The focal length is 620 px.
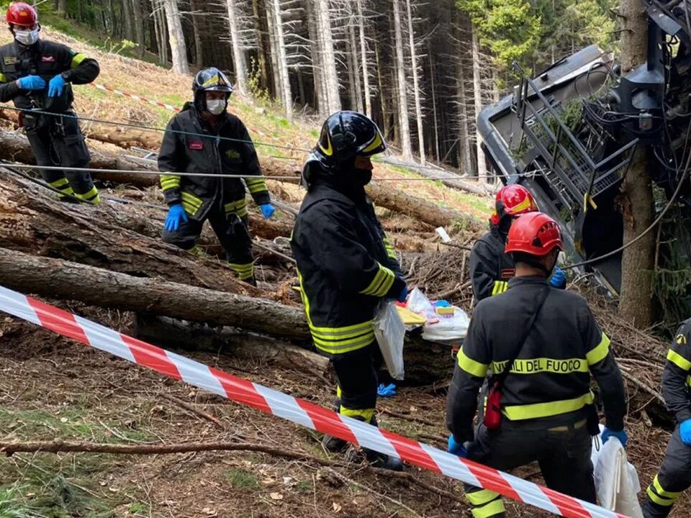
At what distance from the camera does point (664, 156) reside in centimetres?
539

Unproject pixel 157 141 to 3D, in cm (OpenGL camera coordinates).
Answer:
(-308, 194, -1050)

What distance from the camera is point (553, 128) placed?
631 cm

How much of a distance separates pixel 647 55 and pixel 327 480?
465cm

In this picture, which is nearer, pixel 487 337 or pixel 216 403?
pixel 487 337

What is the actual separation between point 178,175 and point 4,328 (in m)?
1.62

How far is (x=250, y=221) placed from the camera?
24.2 ft

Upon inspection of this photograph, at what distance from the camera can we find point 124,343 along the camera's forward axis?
2.46m

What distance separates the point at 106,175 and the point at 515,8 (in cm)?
2325

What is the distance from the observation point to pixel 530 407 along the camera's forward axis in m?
2.62

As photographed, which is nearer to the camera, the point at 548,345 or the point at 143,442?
the point at 548,345

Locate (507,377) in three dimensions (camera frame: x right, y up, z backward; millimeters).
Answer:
(702, -515, -2663)

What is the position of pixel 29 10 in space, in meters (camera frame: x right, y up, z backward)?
(-2.85, 2.26, -5.88)

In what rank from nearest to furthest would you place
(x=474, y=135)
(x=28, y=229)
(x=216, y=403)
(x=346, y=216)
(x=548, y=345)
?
(x=548, y=345) < (x=346, y=216) < (x=216, y=403) < (x=28, y=229) < (x=474, y=135)

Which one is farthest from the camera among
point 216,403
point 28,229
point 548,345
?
point 28,229

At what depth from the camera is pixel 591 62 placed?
7.50m

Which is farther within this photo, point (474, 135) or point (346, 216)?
point (474, 135)

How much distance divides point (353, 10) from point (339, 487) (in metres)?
33.1

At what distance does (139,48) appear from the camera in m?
30.2

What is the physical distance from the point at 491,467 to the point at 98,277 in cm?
256

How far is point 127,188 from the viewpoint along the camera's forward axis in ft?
25.9

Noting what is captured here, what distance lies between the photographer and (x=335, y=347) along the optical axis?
321cm

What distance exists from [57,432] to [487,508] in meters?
1.99
